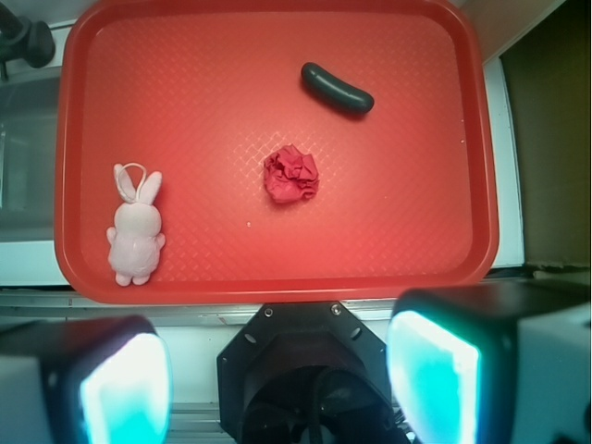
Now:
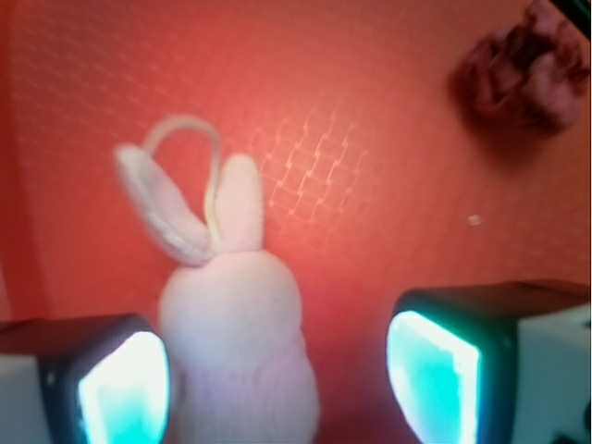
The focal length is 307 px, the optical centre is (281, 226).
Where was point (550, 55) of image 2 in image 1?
[280, 171]
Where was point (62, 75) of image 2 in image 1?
[108, 106]
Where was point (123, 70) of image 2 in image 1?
[134, 114]
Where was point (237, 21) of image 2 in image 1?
[188, 108]
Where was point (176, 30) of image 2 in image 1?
[161, 103]
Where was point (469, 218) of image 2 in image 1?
[247, 223]
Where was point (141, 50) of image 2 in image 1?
[144, 107]
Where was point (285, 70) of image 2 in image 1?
[198, 138]
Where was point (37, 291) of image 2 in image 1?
[73, 193]
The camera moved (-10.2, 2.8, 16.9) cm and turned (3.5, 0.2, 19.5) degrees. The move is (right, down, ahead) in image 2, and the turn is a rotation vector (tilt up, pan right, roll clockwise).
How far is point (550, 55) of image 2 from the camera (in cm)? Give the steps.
Match in image 1: (280, 171)
Lens distortion: too large to triangulate
Depth by eye: about 8.7 cm
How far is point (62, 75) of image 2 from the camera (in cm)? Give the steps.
Match in image 1: (108, 106)
Lens distortion: too large to triangulate
Depth by eye: about 12.3 cm
